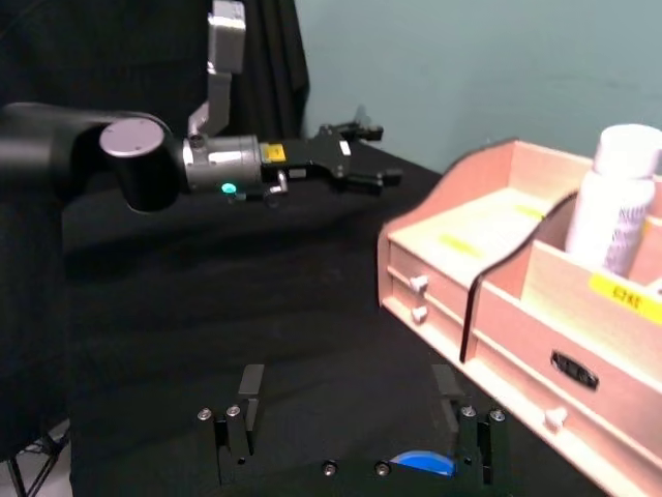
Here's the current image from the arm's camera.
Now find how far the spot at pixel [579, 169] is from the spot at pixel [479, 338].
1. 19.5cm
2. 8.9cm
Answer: 1
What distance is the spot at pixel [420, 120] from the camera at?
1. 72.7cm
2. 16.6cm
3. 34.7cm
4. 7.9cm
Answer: 1
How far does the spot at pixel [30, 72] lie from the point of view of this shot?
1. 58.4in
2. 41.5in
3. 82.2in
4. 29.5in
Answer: 4
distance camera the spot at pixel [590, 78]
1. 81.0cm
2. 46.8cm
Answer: 2
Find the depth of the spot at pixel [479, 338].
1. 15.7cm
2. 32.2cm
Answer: 2
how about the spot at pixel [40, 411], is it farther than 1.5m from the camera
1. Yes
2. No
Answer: 2
